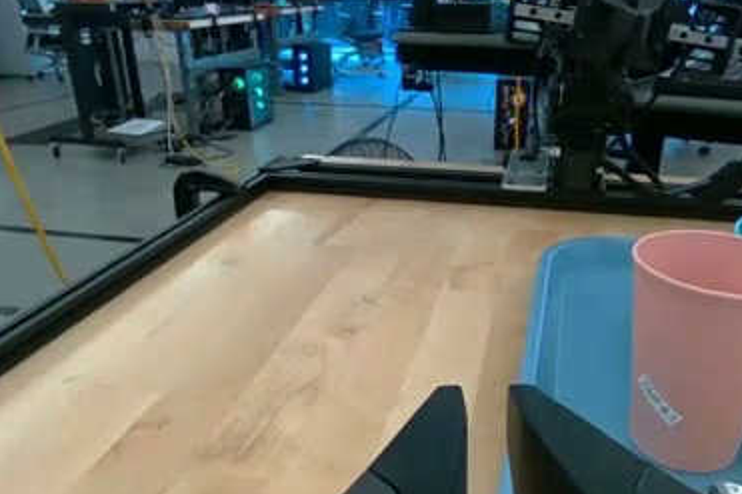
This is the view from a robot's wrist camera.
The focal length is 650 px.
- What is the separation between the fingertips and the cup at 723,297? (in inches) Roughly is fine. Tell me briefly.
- Distance from the fingertips to the cup at 723,297: 8 inches.
